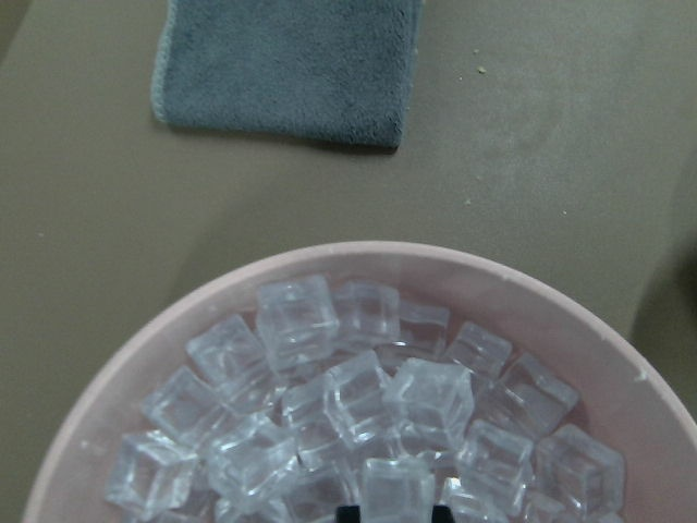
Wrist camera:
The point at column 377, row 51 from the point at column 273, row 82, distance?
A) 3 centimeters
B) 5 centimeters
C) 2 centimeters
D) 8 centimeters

B

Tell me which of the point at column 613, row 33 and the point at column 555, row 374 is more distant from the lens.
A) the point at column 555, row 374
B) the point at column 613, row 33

B

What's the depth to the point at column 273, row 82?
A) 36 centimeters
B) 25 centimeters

B

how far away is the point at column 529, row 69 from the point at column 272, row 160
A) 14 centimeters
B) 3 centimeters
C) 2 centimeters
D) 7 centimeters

A

